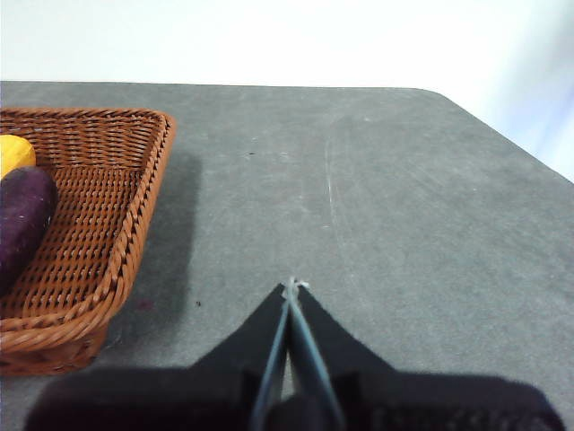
Depth of the spot at (44, 233) from the viewer? -> 29.1 centimetres
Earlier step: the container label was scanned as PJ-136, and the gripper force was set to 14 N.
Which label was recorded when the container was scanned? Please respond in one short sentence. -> The recorded container label was PJ-136.
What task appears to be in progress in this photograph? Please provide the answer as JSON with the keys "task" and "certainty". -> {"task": "moving produce-like items into or out of a wicker basket", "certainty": "low"}
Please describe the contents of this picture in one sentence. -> A brown wicker basket holding a dark purple item and a yellow item stands at the left of a grey surface, with a dark gripper visible at the bottom.
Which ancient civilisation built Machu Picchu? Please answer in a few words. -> The Inca civilisation
Can you tell how far the spot at (247, 301) is from the camera? -> 29.2 centimetres
Which of these is closer to the viewer: the spot at (427, 205) or the spot at (36, 394)? -> the spot at (36, 394)
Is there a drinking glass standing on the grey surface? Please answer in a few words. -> No, there is not.
How far off is the spot seen at (13, 154) from whoever took this picture? -> 34.1 centimetres
